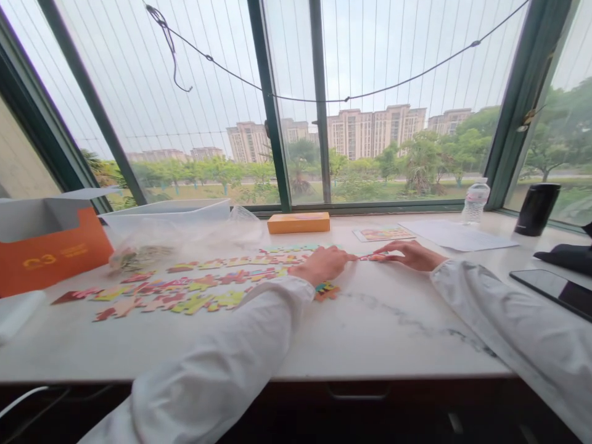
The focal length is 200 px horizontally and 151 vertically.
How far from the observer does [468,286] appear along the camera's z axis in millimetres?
273

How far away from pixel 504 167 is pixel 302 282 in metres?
1.081

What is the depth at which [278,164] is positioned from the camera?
825mm

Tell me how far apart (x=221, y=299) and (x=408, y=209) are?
883 mm

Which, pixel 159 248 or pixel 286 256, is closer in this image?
pixel 286 256

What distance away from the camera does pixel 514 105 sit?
0.604m

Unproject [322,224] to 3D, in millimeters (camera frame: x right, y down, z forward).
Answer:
(99, 10, 695)

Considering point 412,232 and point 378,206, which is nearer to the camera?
point 412,232

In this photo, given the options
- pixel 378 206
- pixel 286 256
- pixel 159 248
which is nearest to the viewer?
pixel 286 256

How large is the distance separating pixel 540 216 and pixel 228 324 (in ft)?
2.860

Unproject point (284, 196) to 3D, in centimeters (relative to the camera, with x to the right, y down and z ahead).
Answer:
(-4.6, -14.9, 88.5)

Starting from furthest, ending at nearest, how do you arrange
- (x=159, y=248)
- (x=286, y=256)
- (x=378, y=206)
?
(x=378, y=206) > (x=159, y=248) > (x=286, y=256)

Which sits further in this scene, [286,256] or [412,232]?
[412,232]

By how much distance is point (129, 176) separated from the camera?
1.051m

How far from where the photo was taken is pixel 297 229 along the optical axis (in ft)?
2.292

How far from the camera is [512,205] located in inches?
30.65

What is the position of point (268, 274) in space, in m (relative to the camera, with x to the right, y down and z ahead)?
(-0.059, 0.158, 0.463)

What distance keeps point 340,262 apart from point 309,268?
7.7 centimetres

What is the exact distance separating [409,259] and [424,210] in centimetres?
64.7

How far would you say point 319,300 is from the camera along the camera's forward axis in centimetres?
35.1

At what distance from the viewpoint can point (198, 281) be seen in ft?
1.539

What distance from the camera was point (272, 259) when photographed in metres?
0.531

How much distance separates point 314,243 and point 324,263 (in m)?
0.247
